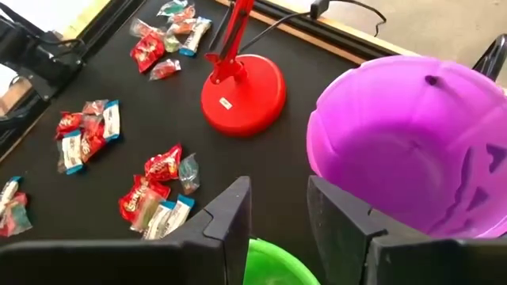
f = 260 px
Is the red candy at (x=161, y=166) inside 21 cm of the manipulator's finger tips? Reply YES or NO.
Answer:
NO.
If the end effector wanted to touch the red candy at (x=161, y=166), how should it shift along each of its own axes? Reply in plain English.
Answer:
Measured from the fingertips in the gripper's own frame, the red candy at (x=161, y=166) lies 17.4 cm left, 13.1 cm down and 29.1 cm forward.
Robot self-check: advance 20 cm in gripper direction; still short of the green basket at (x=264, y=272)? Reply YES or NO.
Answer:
NO.
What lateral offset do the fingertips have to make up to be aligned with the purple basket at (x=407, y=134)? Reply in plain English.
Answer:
To line the gripper up with the purple basket at (x=407, y=134), it needs to move 18.5 cm right.
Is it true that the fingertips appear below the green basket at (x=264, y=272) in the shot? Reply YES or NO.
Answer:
NO.
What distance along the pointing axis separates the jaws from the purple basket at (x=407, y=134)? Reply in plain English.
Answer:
For the fingertips to be even with the purple basket at (x=407, y=134), the arm must advance 22.4 cm.
